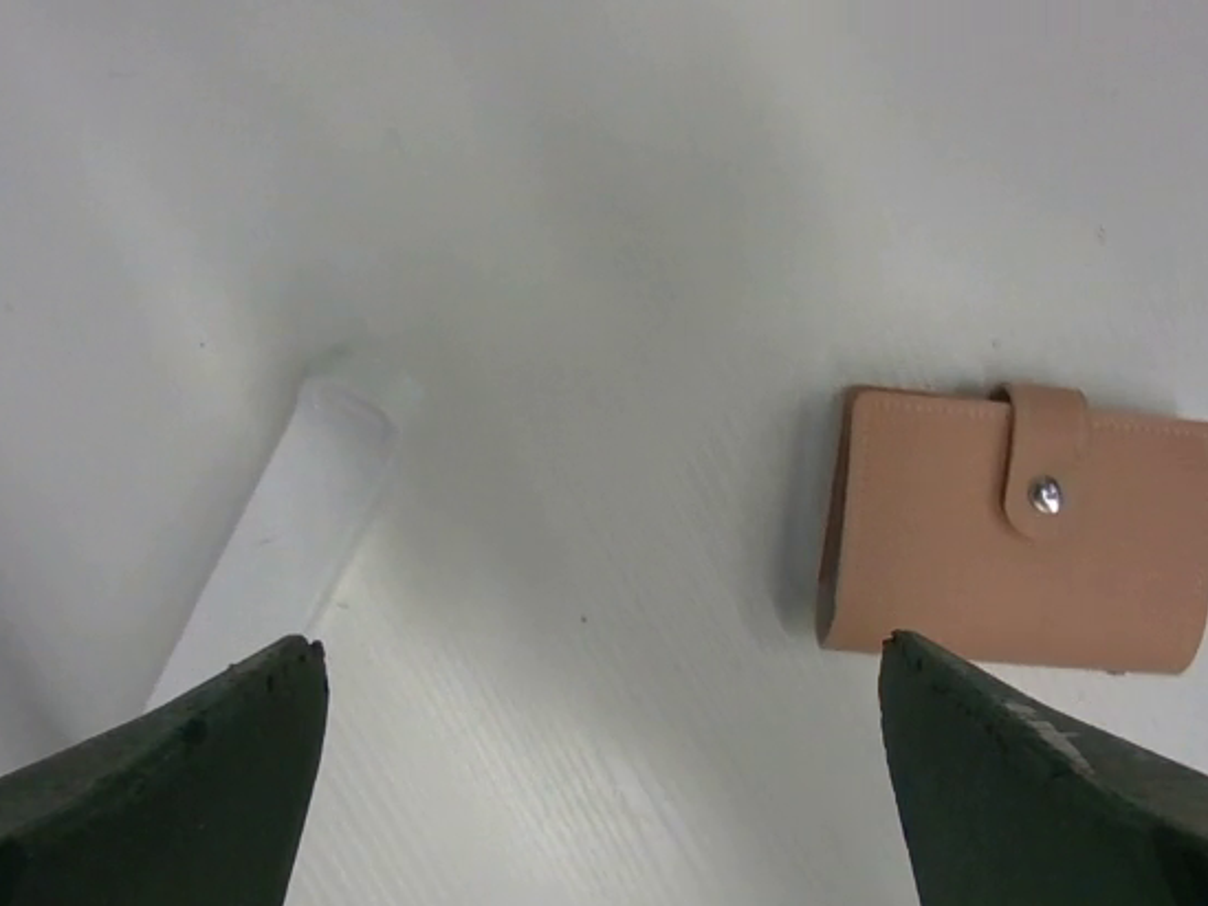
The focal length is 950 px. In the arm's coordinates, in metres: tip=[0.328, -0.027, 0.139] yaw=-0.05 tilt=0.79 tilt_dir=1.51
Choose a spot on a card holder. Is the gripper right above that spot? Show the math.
Card holder: pixel (1019, 539)
Where the gripper would land: (597, 555)
Gap right in the image ≈ 0.114 m
Gap up in the image ≈ 0.006 m
Image right, in the arm's axes = (cos(yaw), sin(yaw)) = (cos(-0.05), sin(-0.05)) = (0.999, -0.050)
Image up, in the arm's axes = (-sin(yaw), cos(yaw)) = (0.050, 0.999)
Move = gap right × image right + gap up × image up = 0.114 × (0.999, -0.050) + 0.006 × (0.050, 0.999) = (0.114, 0.000) m
Goal = tip + move = (0.328, -0.027) + (0.114, 0.000) = (0.442, -0.027) m
Length of the move = √(0.114² + 0.000²) = 0.114 m
Lined up (within 0.02 m)? 0.114 ≥ 0.02, so no
